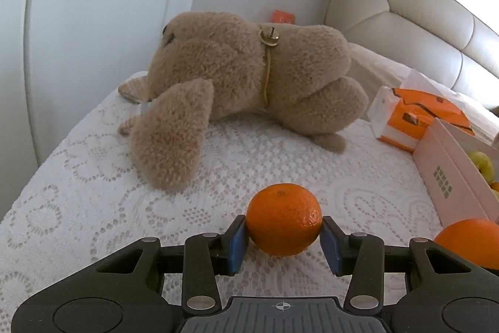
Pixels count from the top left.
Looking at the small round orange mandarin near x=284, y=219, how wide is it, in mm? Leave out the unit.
38
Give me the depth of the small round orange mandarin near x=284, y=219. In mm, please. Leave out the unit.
126
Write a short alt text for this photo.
A gripper at an orange fruit, with a brown plush toy lying on a white patterned cover.
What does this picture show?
A black gripper has its two fingers on either side of a round orange fruit above a white lace-patterned cover, with a brown plush toy lying behind it and boxes and another orange fruit to the right.
